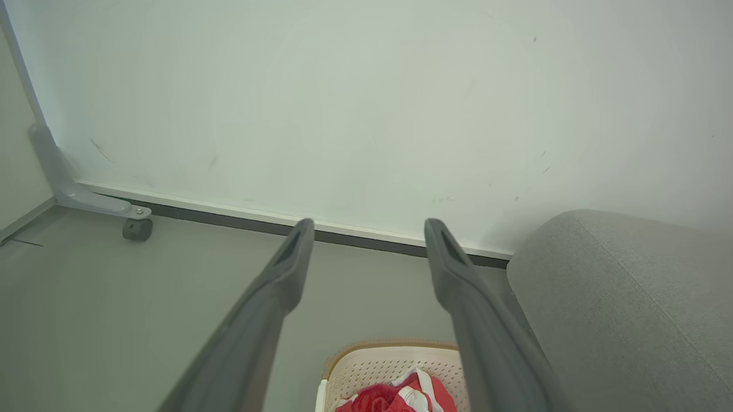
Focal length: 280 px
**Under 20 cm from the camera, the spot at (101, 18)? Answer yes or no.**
no

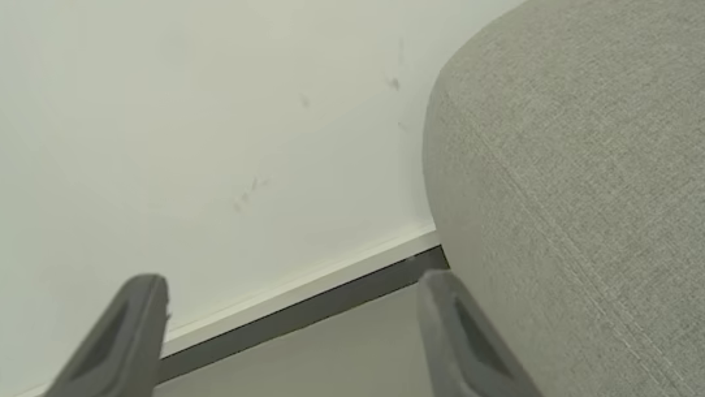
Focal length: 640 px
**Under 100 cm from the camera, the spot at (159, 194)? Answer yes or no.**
yes

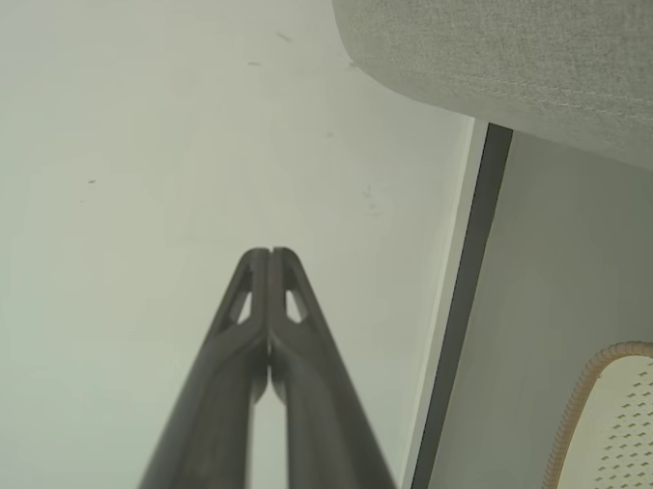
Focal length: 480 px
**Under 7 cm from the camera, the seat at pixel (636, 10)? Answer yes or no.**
no

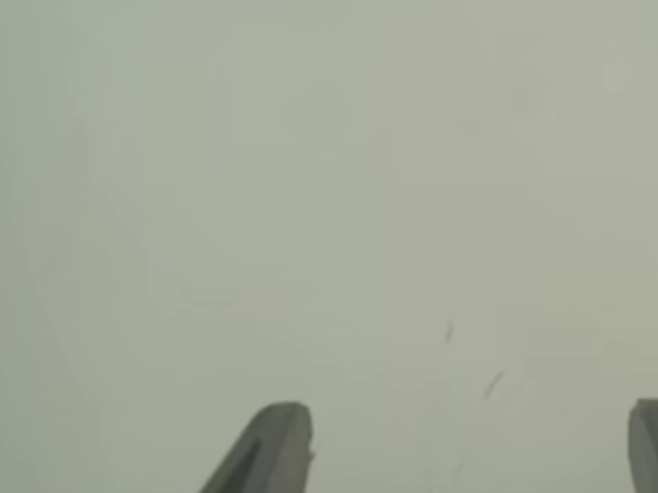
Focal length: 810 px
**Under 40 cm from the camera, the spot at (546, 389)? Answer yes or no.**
no

